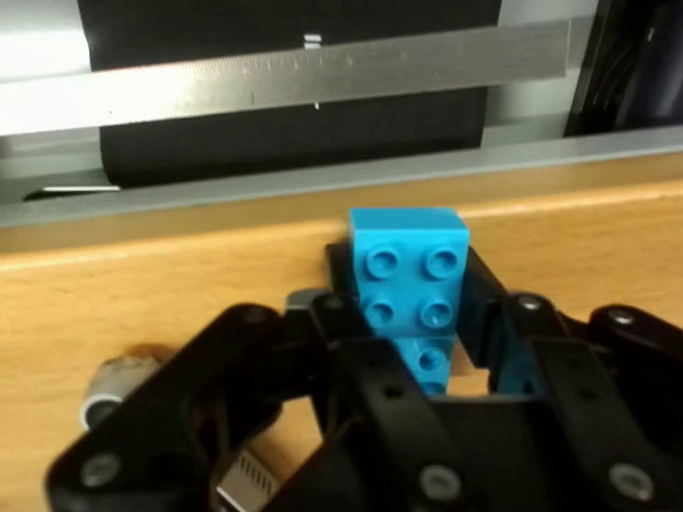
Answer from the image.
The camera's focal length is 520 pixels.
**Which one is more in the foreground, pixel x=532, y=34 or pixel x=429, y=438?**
pixel x=429, y=438

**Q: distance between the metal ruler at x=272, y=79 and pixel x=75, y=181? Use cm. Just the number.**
14.0

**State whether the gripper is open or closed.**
Closed around an object

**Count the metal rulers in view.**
One

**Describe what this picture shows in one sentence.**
A black robotic gripper holds light-blue studded plastic over a wooden surface, with a metal ruler lying across a black area behind it.

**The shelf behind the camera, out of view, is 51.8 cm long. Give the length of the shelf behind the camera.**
51.8 cm

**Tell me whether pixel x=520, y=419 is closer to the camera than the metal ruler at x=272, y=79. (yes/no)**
Yes.

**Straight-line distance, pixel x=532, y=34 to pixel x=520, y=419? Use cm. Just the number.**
23.1

